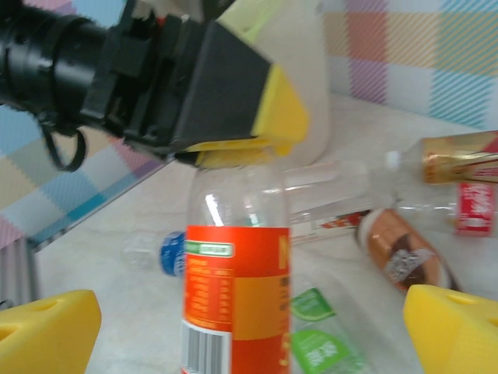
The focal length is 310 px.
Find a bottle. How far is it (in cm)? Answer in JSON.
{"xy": [236, 323], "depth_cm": 13.8}
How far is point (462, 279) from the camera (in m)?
0.330
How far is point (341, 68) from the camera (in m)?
0.654
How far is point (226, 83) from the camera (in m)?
0.135
